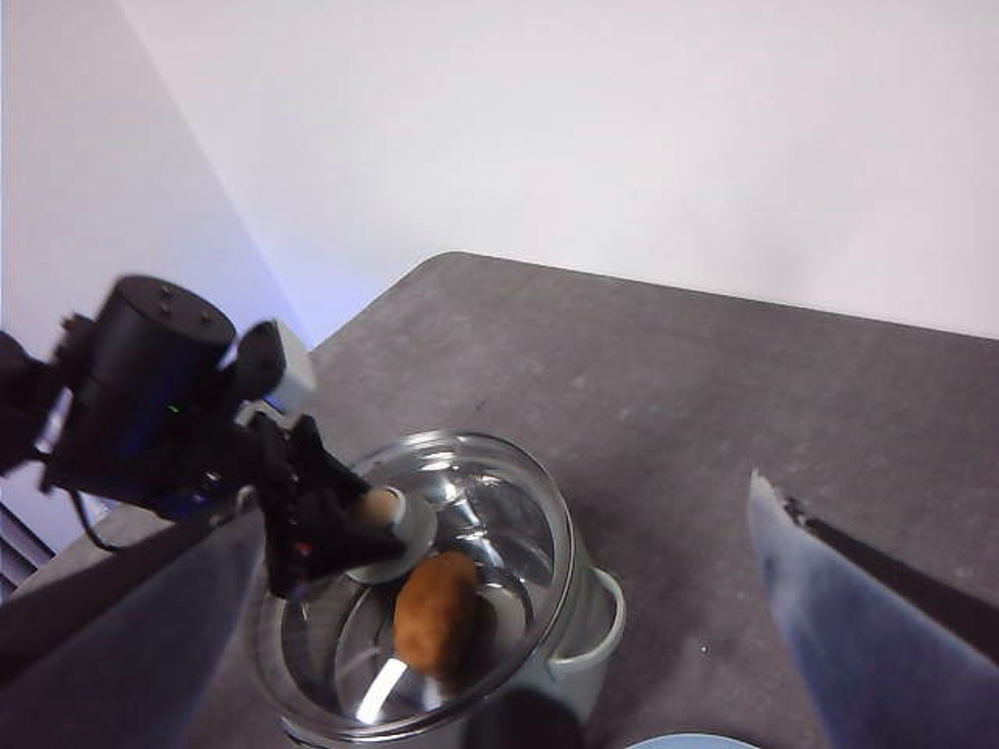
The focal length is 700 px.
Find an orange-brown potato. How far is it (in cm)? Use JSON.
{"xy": [434, 607], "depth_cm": 50.4}
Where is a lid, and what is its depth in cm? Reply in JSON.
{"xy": [334, 678], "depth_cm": 53.9}
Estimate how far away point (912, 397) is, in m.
0.663
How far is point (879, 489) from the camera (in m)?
0.600
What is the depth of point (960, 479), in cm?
58.5
